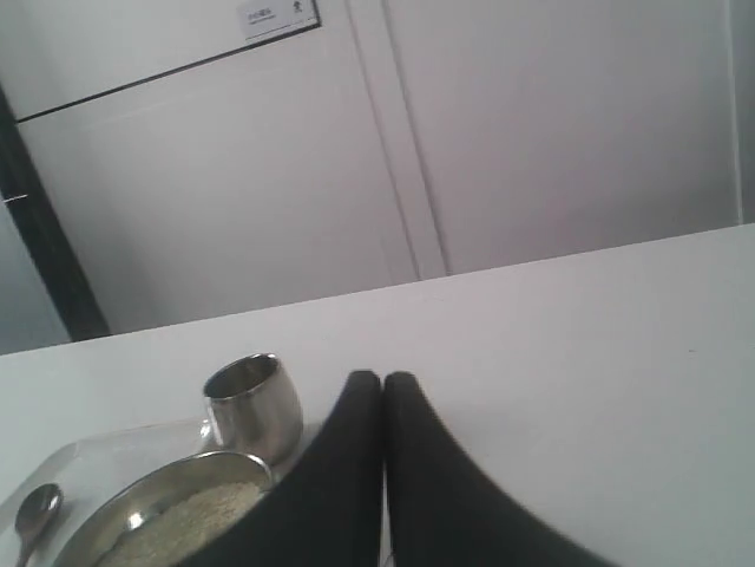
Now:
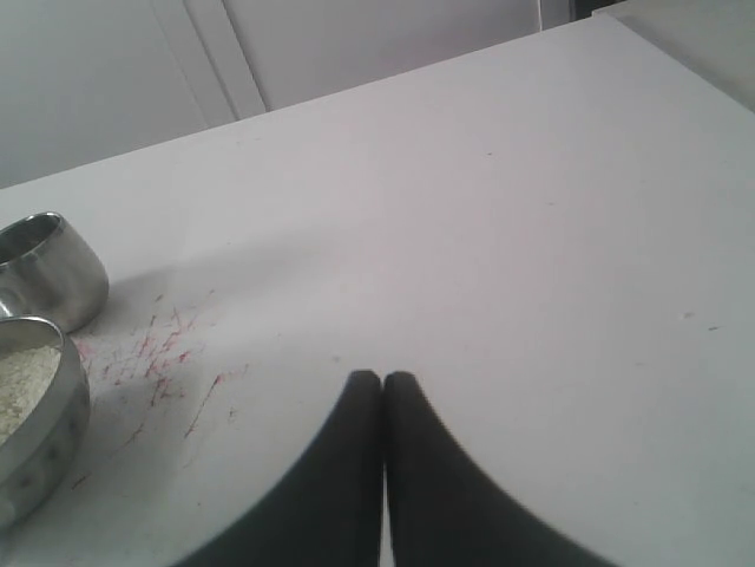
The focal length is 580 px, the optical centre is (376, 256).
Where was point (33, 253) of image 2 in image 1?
[253, 391]
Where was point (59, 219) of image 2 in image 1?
[277, 362]
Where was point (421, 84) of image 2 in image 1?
[614, 264]
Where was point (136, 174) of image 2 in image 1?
[332, 318]
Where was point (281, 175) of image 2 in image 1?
[466, 340]
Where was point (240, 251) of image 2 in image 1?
hidden
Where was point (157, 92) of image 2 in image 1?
[353, 242]
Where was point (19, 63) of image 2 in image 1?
[249, 209]
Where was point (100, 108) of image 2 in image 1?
[304, 250]
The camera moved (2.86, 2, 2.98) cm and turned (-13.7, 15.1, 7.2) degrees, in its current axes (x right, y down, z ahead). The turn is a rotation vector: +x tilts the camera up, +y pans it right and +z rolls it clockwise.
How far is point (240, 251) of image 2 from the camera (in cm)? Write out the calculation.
In image 1: hidden, so can't triangulate
Estimated depth ≈ 49.7 cm
